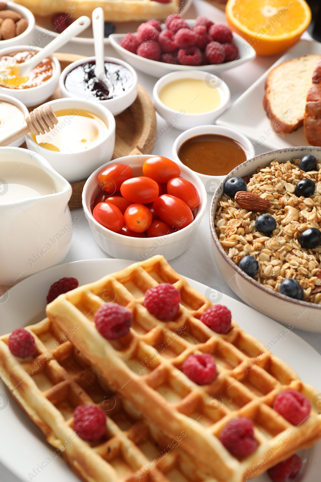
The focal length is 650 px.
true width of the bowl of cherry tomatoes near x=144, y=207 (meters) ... 0.101
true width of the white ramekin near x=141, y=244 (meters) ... 0.092
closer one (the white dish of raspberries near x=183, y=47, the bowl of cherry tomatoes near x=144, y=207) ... bowl of cherry tomatoes
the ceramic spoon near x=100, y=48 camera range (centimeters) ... 62.8
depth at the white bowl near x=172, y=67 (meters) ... 0.669
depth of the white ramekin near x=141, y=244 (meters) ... 0.522
